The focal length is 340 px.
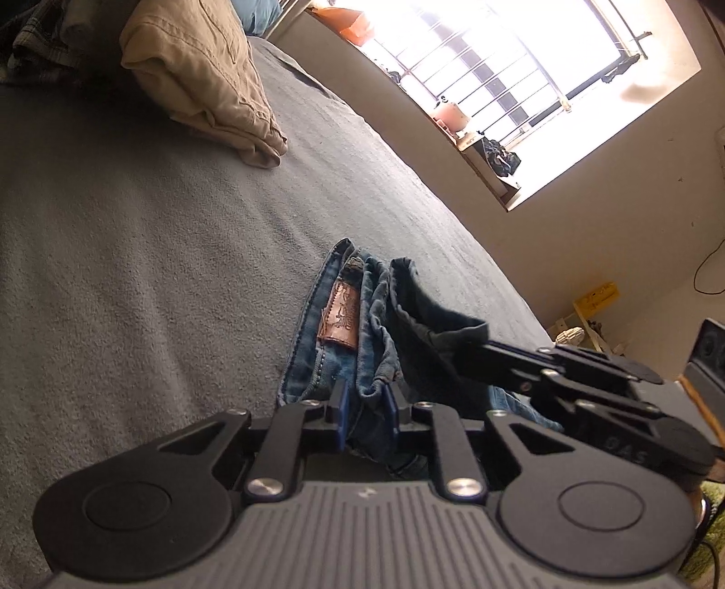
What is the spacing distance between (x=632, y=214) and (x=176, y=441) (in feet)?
7.02

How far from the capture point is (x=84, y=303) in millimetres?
120

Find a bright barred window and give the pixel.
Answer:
(499, 68)

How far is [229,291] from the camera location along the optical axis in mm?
197

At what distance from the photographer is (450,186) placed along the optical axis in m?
1.56

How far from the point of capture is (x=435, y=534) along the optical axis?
0.05 meters

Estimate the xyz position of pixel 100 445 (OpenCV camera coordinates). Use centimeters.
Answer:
(-10.6, 5.5, 9.7)

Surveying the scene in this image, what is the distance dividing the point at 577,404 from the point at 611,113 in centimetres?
213.3

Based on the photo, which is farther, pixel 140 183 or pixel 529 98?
pixel 529 98

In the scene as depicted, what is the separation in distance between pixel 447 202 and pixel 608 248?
1.01 m

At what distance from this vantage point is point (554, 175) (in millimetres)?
1441

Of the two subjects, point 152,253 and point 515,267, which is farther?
point 515,267

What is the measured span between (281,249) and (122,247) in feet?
0.42

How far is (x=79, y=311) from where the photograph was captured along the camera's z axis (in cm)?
11.6

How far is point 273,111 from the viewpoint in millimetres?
414

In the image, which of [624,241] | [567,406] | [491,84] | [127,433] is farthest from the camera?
[491,84]

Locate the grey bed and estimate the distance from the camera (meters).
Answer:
[136,236], 0.161 meters

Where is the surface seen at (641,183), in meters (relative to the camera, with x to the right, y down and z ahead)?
(1.539, -0.701, 1.300)

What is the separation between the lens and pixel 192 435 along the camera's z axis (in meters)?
0.08
